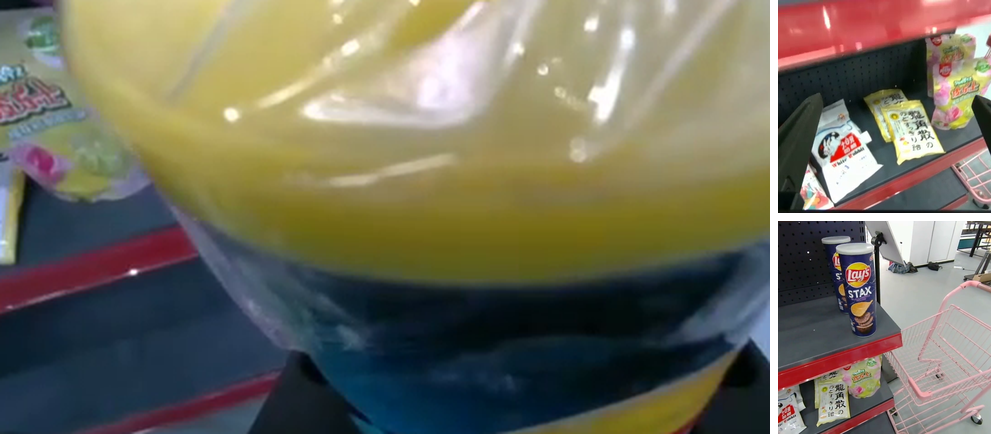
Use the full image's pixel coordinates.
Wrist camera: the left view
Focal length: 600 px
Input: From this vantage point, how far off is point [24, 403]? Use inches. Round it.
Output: about 40 inches
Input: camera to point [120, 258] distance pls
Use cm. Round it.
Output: about 68 centimeters
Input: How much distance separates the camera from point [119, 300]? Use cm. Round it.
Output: about 104 centimeters
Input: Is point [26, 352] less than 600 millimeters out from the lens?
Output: no
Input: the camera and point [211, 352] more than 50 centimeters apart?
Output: yes
